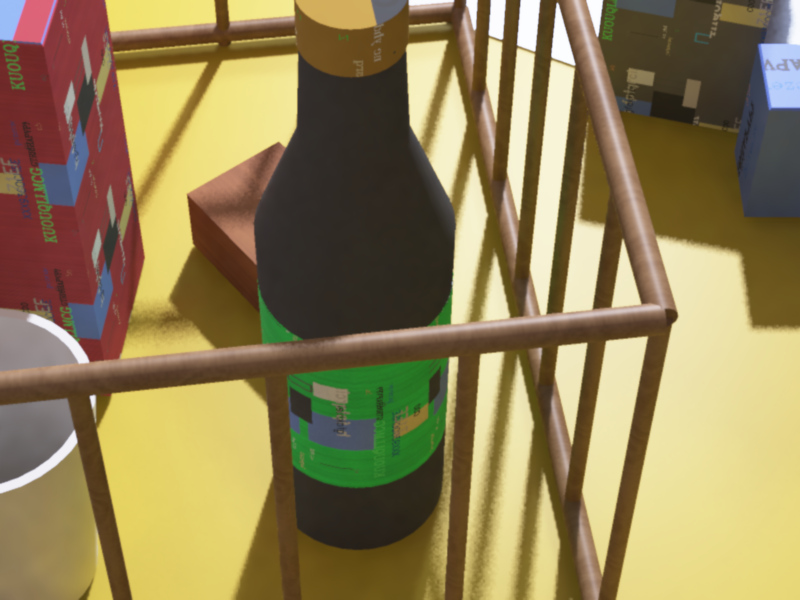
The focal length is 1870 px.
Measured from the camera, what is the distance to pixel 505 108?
2.309 ft

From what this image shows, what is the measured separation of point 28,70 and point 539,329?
0.588ft

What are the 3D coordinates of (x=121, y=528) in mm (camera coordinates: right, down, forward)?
(-97, 79, 650)

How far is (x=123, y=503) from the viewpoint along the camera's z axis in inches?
25.82

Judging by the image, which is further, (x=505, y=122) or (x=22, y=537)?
(x=505, y=122)

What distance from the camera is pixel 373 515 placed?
0.63m

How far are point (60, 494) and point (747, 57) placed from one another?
33.0 cm

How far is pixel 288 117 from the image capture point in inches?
30.39

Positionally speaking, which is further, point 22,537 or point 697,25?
point 697,25

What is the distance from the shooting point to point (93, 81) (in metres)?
0.61

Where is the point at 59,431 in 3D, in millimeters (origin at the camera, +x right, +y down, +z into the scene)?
(-112, 43, 615)

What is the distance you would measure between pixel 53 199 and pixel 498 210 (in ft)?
0.65

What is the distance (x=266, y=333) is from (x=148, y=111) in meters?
0.23

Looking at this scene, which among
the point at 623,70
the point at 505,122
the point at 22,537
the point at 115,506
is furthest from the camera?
the point at 623,70

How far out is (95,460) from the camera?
497 millimetres

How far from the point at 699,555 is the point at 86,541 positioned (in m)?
0.21

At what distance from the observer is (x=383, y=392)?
1.877ft

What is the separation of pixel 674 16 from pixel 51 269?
0.27 m

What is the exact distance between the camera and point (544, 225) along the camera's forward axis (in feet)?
2.42

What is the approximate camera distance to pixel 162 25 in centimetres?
80.5

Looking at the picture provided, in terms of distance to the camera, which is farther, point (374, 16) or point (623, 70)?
point (623, 70)

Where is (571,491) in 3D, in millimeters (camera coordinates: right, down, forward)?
(59, 66, 640)

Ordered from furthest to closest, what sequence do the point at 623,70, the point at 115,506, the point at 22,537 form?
1. the point at 623,70
2. the point at 115,506
3. the point at 22,537
